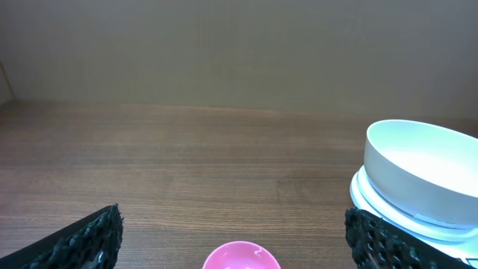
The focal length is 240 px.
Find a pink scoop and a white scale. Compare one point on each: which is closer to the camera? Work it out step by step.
Pink scoop: at (240, 254), depth ~ 24.1 cm
White scale: at (455, 241), depth ~ 26.8 cm
Depths: 24.1 < 26.8
Closer: pink scoop
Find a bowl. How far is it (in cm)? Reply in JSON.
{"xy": [420, 158], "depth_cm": 35.9}
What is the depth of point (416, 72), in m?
0.59
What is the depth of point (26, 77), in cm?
56.8
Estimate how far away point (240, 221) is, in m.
0.31
